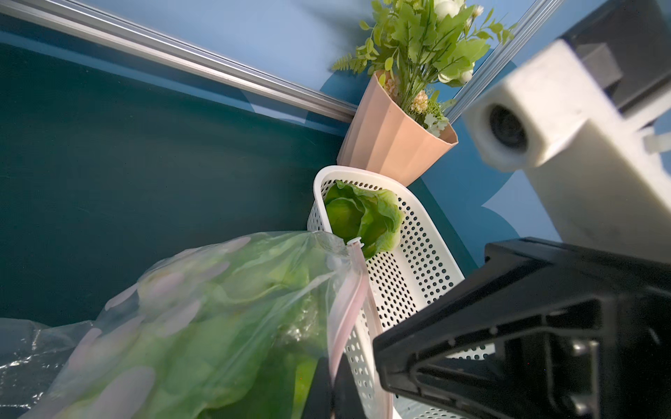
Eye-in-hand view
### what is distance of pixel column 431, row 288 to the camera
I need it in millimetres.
398 mm

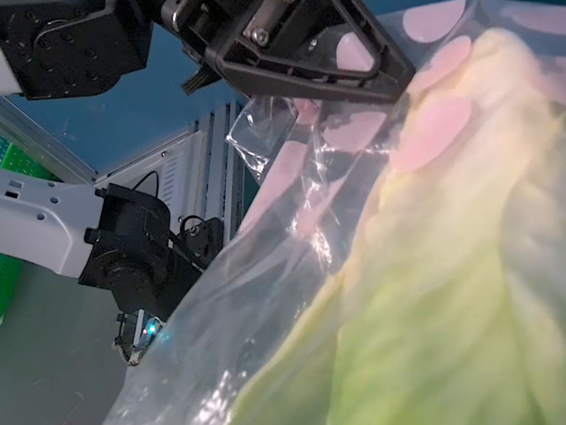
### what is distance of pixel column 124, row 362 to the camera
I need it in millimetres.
541 mm

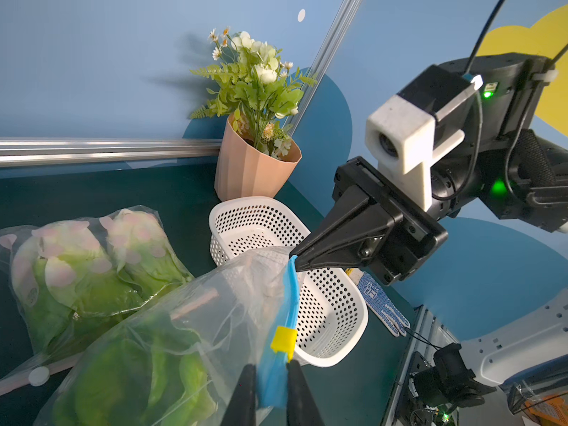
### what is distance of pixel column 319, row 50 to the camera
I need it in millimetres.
739 mm

